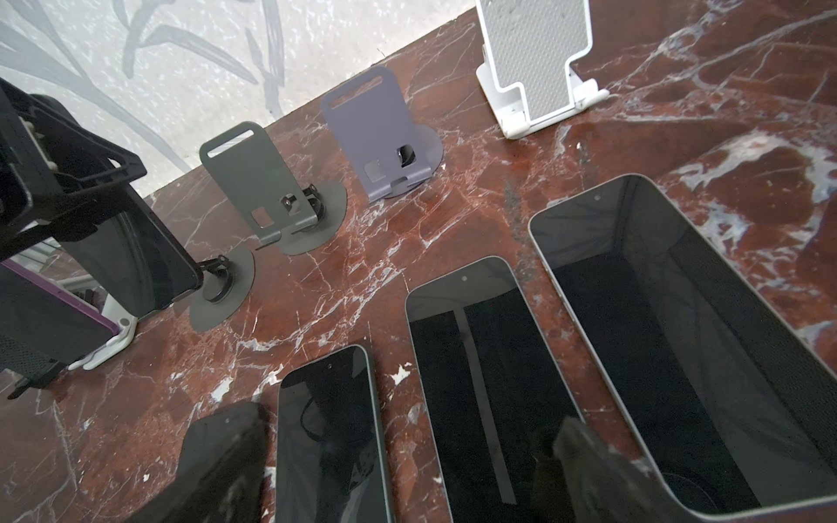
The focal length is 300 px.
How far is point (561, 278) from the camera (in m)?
0.17
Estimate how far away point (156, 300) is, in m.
0.24
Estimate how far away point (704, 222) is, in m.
0.16
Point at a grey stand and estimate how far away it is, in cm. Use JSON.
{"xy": [393, 149], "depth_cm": 23.2}
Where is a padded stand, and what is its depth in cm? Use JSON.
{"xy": [228, 271], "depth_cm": 30.3}
